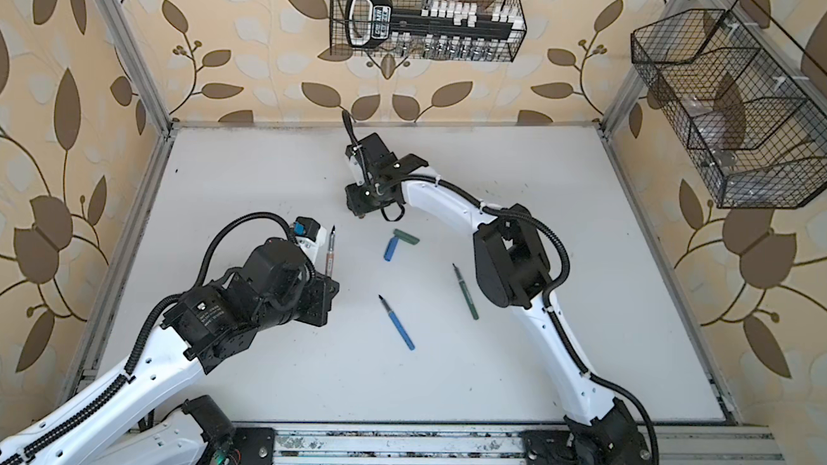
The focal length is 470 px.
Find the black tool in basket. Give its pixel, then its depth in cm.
(372, 18), 84.6 cm
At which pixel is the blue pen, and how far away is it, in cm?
(398, 324), 88.5 cm
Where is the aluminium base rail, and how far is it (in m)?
(554, 460), 0.741 m
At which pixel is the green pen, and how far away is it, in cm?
(476, 316), 89.9 cm
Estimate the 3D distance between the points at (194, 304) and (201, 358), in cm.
6.2
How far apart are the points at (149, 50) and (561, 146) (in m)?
1.027
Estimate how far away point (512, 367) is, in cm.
83.8
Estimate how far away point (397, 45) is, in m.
0.885
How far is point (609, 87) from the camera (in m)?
1.164
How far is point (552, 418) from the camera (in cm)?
79.8
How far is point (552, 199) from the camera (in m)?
1.082
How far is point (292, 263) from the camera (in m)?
0.556
